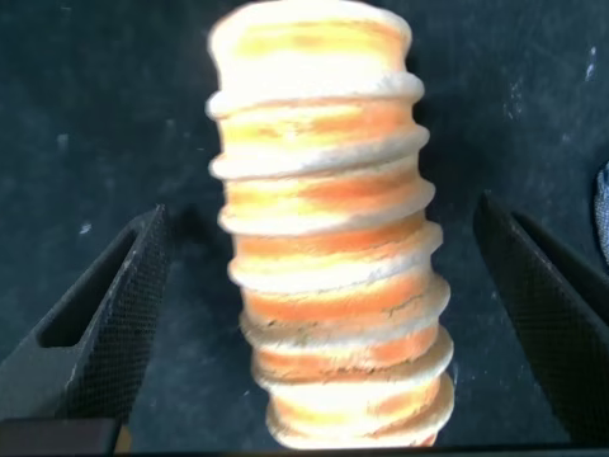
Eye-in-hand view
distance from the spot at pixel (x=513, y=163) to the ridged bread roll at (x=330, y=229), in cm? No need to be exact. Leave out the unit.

8

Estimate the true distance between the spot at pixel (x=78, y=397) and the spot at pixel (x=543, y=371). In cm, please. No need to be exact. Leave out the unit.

9

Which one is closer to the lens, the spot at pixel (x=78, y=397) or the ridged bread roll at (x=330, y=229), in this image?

spot at pixel (x=78, y=397)

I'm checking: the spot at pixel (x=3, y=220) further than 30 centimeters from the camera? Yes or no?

no

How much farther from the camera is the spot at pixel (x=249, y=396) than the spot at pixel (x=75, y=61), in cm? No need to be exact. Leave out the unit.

3

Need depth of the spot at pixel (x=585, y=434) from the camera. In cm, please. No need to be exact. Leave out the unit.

8

